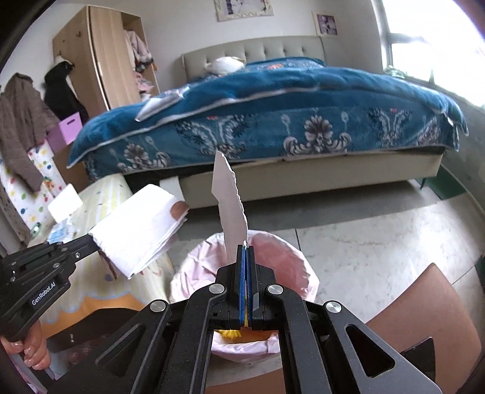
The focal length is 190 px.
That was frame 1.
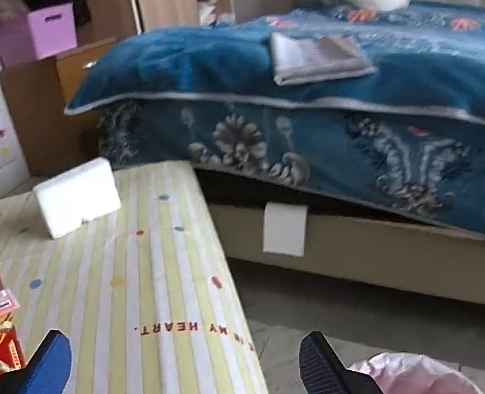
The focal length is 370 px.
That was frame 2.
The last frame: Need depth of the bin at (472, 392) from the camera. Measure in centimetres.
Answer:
33.2 cm, roughly.
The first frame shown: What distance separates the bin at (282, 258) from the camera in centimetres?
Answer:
Somewhere near 37.7 cm.
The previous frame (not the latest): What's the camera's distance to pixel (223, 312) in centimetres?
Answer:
I'd estimate 7.0 cm.
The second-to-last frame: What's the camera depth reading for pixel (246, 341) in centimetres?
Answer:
Depth: 31.6 cm.
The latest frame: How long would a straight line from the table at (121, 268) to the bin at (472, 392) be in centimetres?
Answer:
Straight line: 43.6 cm.
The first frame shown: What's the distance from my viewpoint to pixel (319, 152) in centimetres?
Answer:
That's 53.4 cm.
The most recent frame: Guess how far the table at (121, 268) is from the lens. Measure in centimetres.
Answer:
35.0 cm from the camera.
